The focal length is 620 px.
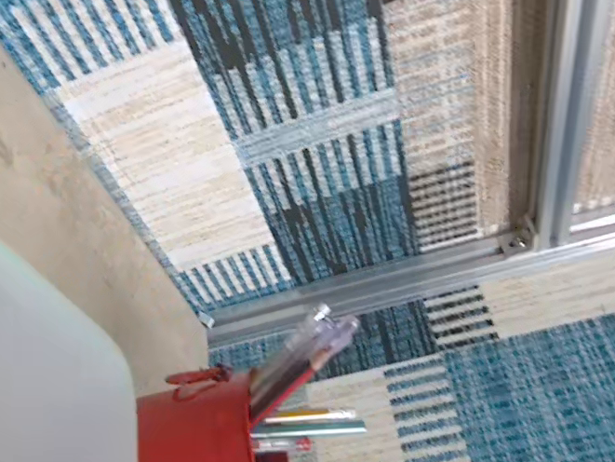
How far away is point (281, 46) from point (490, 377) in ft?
1.216

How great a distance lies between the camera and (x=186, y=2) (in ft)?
1.425

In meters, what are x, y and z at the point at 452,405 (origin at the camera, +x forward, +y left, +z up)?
(0.637, -0.137, -0.162)

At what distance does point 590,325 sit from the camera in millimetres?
648

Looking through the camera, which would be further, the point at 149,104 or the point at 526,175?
the point at 526,175

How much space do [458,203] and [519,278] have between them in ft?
0.367

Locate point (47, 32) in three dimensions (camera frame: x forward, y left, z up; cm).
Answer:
(42.7, 18.6, 13.2)

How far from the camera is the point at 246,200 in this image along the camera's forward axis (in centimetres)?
59.2

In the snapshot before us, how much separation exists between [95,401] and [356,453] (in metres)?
0.435

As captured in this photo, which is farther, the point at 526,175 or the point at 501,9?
the point at 526,175

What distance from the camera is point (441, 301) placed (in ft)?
2.298

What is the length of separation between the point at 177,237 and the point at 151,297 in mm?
85

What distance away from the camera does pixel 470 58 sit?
0.515m

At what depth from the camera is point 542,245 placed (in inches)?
26.19

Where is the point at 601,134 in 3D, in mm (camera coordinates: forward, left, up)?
(601, -255, 79)

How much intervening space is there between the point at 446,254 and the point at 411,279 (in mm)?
45

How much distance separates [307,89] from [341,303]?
0.854 ft

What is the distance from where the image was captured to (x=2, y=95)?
369 mm

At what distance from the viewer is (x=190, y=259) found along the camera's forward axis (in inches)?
25.26

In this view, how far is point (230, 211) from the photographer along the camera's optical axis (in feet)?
1.967

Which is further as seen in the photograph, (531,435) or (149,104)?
(531,435)
